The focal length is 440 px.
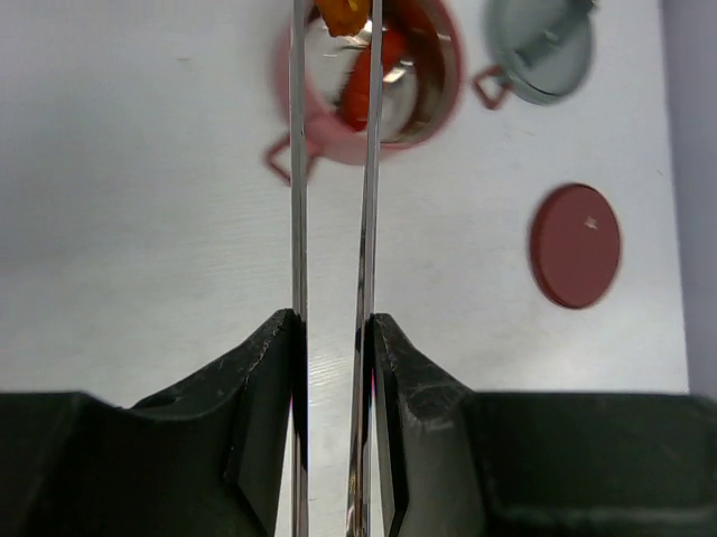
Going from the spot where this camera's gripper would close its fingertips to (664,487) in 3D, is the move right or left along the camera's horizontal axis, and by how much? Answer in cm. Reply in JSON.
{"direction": "right", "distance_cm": 2.7}

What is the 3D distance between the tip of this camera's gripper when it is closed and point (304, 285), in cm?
22.9

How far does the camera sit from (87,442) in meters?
0.036

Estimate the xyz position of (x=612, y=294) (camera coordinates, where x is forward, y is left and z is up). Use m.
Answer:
(0.530, -0.319, -0.027)

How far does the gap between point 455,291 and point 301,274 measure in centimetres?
16.0

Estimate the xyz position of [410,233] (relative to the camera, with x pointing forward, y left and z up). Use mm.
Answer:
(416, -57, 37)

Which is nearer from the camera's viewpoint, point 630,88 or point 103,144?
point 103,144

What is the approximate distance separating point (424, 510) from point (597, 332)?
55.4 centimetres

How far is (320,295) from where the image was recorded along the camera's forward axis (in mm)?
383

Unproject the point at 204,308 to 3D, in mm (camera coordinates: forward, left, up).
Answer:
(344, 114, -28)

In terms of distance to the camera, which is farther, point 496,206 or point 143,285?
point 496,206

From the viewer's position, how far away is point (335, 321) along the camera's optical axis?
389 mm

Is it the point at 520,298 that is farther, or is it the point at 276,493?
the point at 520,298

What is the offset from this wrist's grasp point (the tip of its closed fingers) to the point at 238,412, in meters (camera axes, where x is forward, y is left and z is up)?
(-0.079, 0.013, -0.006)

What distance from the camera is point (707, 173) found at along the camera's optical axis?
22.83 inches

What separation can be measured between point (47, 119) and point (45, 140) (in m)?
0.015

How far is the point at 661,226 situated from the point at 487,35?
342 millimetres

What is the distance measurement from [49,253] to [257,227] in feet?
0.479

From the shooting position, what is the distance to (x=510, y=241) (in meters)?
0.465

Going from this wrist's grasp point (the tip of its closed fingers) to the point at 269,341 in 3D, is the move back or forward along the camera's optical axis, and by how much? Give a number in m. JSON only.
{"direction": "back", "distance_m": 0.038}

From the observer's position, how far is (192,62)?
33.5 cm

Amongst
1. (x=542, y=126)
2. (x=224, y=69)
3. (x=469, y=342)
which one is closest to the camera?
(x=224, y=69)

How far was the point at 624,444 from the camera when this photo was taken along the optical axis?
3.1 cm

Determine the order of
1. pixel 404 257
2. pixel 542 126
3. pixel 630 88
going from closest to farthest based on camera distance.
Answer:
1. pixel 404 257
2. pixel 542 126
3. pixel 630 88

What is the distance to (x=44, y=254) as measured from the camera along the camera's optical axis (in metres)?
0.301

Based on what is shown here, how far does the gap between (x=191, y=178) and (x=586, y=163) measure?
436 millimetres

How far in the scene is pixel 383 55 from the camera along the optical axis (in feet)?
1.210
